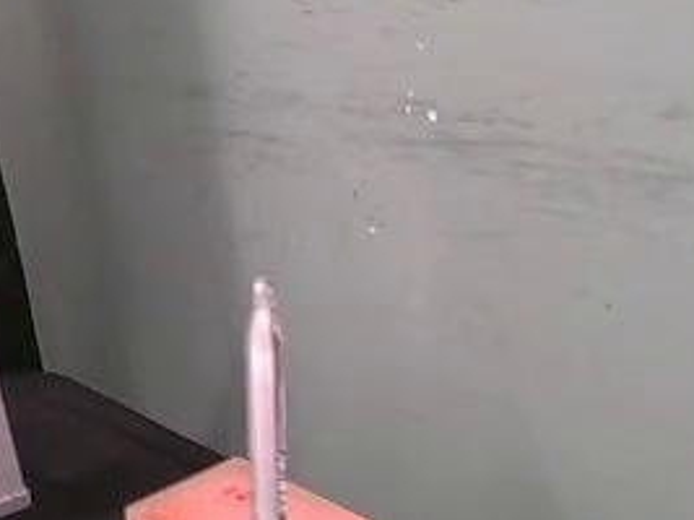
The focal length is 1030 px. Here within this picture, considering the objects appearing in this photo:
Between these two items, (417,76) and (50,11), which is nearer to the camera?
(417,76)

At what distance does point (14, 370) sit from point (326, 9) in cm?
50.5

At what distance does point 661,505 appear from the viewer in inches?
31.64

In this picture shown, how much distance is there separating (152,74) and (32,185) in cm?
40.1

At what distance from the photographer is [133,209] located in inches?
49.77

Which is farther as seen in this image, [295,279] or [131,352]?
[131,352]

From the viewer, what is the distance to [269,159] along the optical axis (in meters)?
1.04

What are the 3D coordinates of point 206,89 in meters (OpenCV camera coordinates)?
(-0.152, -0.183, 1.085)

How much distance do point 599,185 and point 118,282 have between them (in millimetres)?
760

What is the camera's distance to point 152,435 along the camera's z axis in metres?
0.77

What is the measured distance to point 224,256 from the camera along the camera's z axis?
114.6 centimetres

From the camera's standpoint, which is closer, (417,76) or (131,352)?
(417,76)

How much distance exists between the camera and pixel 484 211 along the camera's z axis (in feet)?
2.80

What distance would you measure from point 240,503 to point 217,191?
0.60 metres

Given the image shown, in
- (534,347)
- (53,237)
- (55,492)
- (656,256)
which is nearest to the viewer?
(55,492)

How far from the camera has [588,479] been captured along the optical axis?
85.1 cm

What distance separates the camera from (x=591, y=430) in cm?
83.4

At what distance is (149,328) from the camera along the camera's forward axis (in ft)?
4.33

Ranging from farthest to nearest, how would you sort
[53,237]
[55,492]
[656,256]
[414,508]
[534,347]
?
[53,237]
[414,508]
[534,347]
[656,256]
[55,492]

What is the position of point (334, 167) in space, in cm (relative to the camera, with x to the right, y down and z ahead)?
(-1.4, -8.8, 97.2)

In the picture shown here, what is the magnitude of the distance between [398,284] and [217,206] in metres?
0.28

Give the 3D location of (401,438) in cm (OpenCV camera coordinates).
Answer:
(5.0, 17.2, 100.9)

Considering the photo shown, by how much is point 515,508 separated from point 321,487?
281mm
